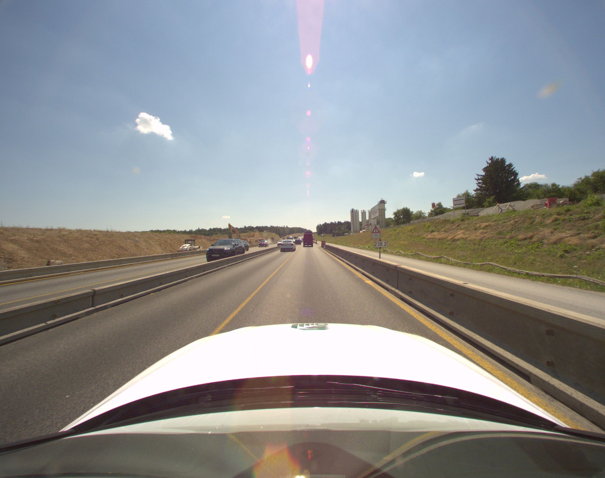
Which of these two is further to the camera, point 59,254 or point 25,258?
point 59,254

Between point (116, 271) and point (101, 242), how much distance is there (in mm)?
42835

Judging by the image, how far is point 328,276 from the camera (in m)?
8.97

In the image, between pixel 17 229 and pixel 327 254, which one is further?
pixel 17 229

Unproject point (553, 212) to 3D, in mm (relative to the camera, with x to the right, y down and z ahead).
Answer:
(16622, -1660, 15221)

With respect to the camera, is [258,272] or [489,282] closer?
[489,282]

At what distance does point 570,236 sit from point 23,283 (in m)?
25.5

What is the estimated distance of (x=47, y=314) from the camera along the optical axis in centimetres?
407

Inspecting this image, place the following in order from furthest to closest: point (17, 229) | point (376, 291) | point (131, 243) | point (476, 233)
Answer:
point (131, 243)
point (17, 229)
point (476, 233)
point (376, 291)

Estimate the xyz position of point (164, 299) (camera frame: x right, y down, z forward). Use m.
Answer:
(-3.73, 1.60, 5.95)

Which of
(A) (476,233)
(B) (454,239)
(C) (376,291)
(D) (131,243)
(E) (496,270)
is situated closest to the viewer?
(C) (376,291)

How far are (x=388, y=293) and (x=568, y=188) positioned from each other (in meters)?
97.6

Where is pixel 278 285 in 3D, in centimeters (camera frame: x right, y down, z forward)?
(-95, 157, 760)

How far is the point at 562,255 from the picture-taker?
11.1m

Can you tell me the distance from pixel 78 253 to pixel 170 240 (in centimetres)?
2932

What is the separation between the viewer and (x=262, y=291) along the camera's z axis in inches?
264

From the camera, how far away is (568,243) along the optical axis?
1183cm

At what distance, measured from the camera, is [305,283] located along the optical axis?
25.2 feet

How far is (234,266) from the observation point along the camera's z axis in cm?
1304

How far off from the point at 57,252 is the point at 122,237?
691 inches

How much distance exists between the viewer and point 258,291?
6.69m

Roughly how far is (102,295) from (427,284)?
713 centimetres

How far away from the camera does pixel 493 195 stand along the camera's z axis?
77902 millimetres
